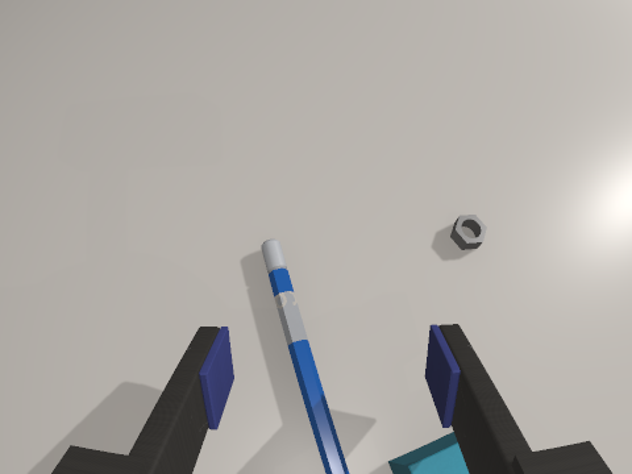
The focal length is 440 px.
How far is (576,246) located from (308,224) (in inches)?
4.89

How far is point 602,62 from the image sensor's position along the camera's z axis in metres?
0.246

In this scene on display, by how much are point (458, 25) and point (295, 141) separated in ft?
0.474

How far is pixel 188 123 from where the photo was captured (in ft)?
0.639

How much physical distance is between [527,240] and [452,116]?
7.3 centimetres

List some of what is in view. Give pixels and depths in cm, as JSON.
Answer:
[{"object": "pencil", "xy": [303, 360], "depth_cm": 14.4}, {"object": "nut", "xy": [474, 227], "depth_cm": 17.5}]

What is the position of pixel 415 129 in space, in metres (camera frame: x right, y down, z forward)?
(0.047, -0.051, 0.200)

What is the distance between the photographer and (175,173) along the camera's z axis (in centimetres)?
18.2

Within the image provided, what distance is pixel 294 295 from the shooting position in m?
0.156

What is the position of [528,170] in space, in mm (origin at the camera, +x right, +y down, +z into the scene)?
(104, -33, 195)

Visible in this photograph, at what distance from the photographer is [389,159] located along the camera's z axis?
0.191 meters

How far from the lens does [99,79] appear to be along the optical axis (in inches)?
8.14

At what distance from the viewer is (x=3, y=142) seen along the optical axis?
0.186 metres

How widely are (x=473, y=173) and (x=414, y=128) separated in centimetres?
3.6

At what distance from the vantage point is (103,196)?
0.175 m
